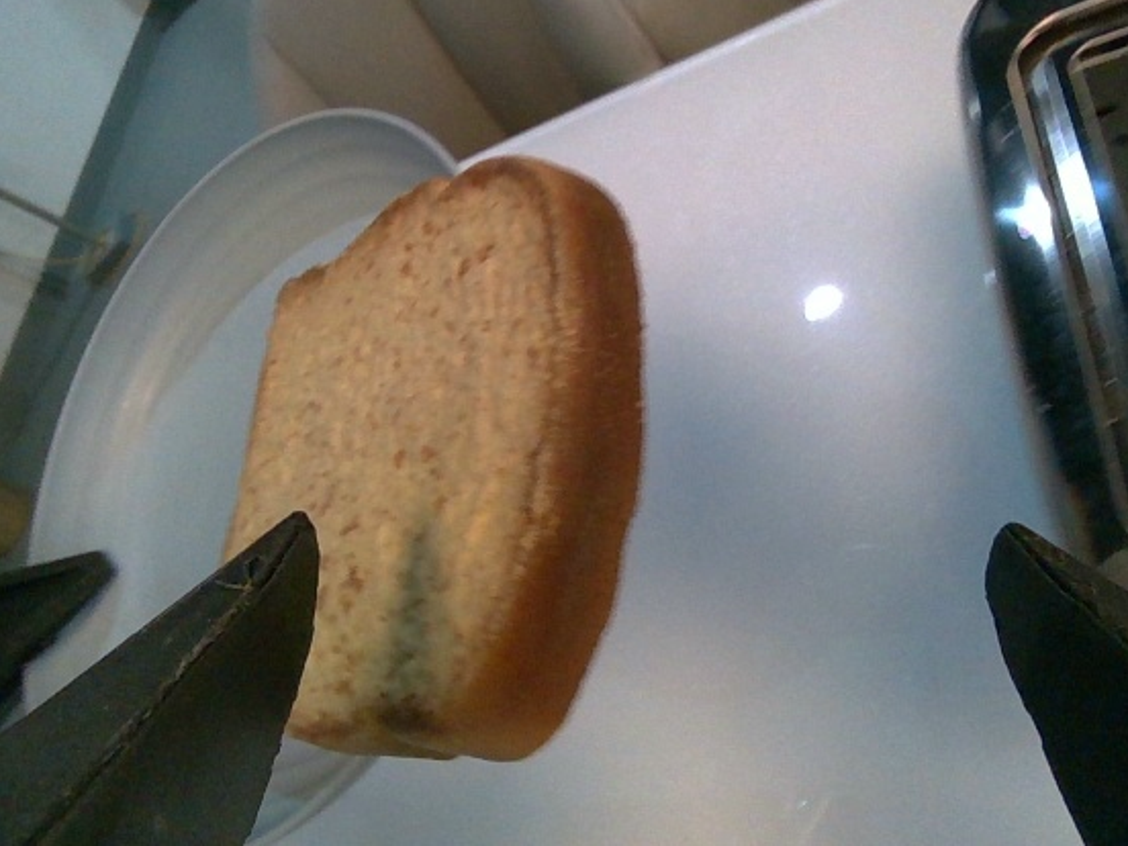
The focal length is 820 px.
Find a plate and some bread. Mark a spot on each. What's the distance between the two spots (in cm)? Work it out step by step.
Plate: pixel (146, 456), depth ≈ 28.7 cm
Bread: pixel (450, 415), depth ≈ 13.8 cm
Gap across the image ≈ 13.5 cm
Depth gap = 28.7 − 13.8 = 14.9 cm
Straight-line distance = √(gap across the image² + depth gap²) = √(13.5² + 14.9²) = 20.1 cm
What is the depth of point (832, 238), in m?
0.495
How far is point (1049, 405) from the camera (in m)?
0.212
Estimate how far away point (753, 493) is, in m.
0.458
